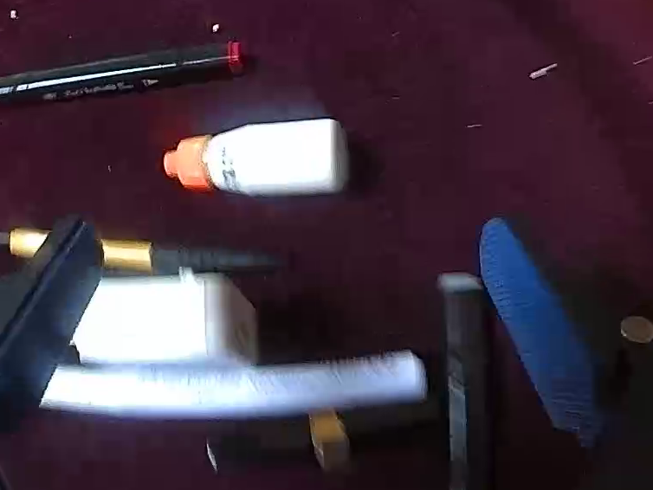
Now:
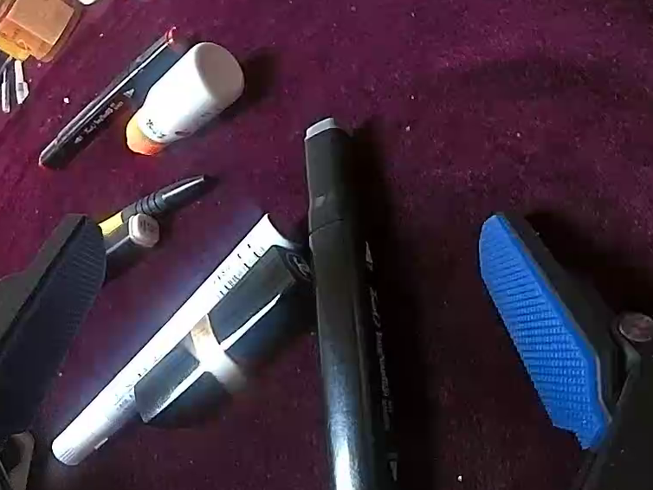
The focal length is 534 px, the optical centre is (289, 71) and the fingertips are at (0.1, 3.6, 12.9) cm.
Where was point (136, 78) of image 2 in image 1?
[167, 72]
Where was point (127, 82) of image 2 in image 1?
[153, 71]
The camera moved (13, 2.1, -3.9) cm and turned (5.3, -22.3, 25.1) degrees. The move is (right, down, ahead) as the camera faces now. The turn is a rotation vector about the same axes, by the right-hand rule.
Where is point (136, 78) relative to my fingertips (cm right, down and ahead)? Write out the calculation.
In image 1: (167, 72)
Lens distortion: small
Corrected for the turn = (167, 72) rotated by (-5.3, 22.3, -25.1) degrees = (394, 127)
Shift in x = 394 - 136 = 258 px
Pixels from centre = 394 - 289 = 105 px
Depth = (focal length * move right - pixels from centre * move ahead) / shift = (534 * 13 - 105 * (-3.9)) / 258 = (6942 - (-409.5)) / 258 = 7351.5 / 258 = 28.5 cm
Right of the camera ≈ -8.4 cm
Down from the camera ≈ 0.4 cm
From the fingertips = (right, down, depth) - fingertips = (-8.4, 0.4, 28.5) - (0.1, 3.6, 12.9) = (-8.5, -3.2, 15.6) cm
Between the fingers? no
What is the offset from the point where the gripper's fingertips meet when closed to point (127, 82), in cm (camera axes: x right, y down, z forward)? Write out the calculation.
In image 1: (153, 71)
Lens distortion: small
Corrected for the turn = (153, 71) rotated by (-5.3, 22.3, -25.1) degrees = (381, 131)
Shift in x = 381 - 127 = 254 px
Pixels from centre = 381 - 289 = 92 px
Depth = (focal length * move right - pixels from centre * move ahead) / shift = (534 * 13 - 92 * (-3.9)) / 254 = (6942 - (-358.8)) / 254 = 7300.8 / 254 = 28.7 cm
Right of the camera ≈ -9.0 cm
Down from the camera ≈ 0.6 cm
From the fingertips = (right, down, depth) - fingertips = (-9.0, 0.6, 28.7) - (0.1, 3.6, 12.9) = (-9.1, -3.0, 15.8) cm
Between the fingers? no
